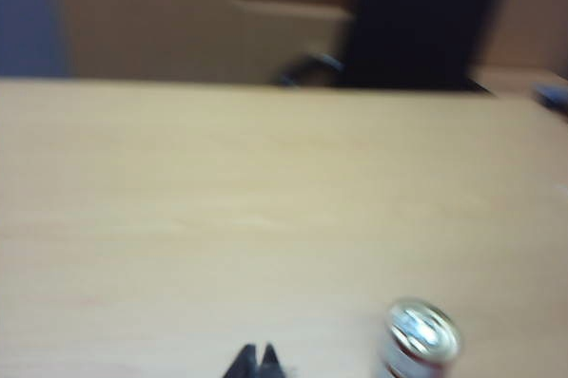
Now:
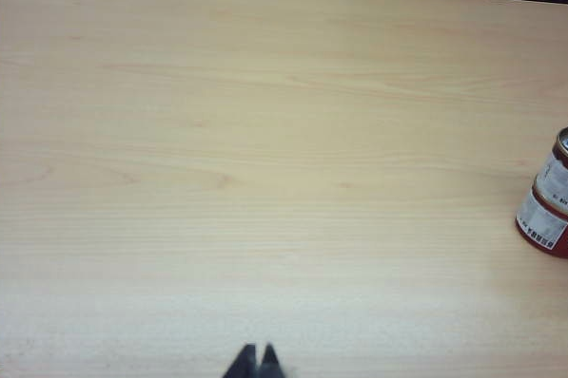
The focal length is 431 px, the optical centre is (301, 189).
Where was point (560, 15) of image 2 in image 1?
[415, 109]
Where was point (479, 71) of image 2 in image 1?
[347, 191]
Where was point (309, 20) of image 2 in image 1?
[194, 140]
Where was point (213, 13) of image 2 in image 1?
[96, 141]
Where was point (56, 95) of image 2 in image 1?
out of view
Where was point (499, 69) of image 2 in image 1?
[364, 186]
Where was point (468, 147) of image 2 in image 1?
[337, 290]
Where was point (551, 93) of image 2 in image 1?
[405, 211]
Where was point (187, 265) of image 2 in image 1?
out of view
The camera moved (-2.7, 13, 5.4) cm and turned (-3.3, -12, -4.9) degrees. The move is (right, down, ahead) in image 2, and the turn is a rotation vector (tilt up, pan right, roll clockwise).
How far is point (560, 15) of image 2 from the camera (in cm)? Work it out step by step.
Match in image 1: (415, 109)
Lens distortion: small
With the camera's turn undone = (415, 109) rotated by (3.3, 12, 4.9) degrees = (529, 90)
Disparity in y = 90 - 15 = 75 px
Pixels from centre = 90 - 189 = -99 px
Depth = (focal length * move down - pixels from centre * move ahead) / disparity = (431 * 13 - (-99) * 5.4) / 75 = (5603 - (-534.6)) / 75 = 6137.6 / 75 = 81.8 cm
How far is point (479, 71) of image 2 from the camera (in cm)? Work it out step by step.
Match in image 1: (347, 191)
Lens distortion: small
With the camera's turn undone = (347, 191) rotated by (3.3, 12, 4.9) degrees = (443, 174)
Disparity in y = 174 - 71 = 103 px
Pixels from centre = 174 - 189 = -15 px
Depth = (focal length * move down - pixels from centre * move ahead) / disparity = (431 * 13 - (-15) * 5.4) / 103 = (5603 - (-81)) / 103 = 5684 / 103 = 55.2 cm
